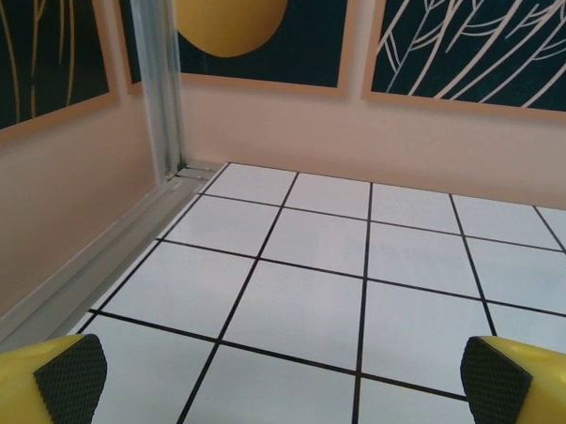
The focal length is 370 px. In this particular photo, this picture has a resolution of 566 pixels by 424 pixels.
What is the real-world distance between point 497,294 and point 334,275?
14.2 centimetres

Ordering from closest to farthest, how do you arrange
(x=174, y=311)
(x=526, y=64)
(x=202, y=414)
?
(x=202, y=414) → (x=174, y=311) → (x=526, y=64)

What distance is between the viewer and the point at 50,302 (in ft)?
0.950

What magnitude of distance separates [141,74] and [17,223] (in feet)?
0.794

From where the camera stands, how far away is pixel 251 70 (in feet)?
1.587

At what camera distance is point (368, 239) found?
385 millimetres

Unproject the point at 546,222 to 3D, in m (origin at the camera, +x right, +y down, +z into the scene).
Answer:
(0.305, 0.013, 0.429)

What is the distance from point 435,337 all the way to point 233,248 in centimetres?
19.3

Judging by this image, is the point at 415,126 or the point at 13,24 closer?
the point at 13,24

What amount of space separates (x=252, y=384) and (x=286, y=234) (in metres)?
0.176

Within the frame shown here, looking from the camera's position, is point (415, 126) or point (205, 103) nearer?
point (415, 126)

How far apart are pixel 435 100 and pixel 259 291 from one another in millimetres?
317

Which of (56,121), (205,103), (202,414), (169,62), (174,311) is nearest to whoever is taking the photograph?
(202,414)

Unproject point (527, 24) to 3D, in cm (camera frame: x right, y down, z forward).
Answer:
(25.8, -19.7, 39.4)

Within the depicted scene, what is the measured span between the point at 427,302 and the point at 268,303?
0.132 m

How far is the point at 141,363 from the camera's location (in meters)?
0.245

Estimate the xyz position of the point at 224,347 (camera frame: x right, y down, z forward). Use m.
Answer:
(-0.041, 0.096, 0.260)

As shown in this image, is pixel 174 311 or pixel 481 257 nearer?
pixel 174 311

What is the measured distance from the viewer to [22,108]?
1.045 ft

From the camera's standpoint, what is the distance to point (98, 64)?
0.398 m

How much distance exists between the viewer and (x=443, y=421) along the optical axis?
0.725ft

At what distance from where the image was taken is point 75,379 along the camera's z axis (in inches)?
3.21

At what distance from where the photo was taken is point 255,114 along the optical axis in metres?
0.510
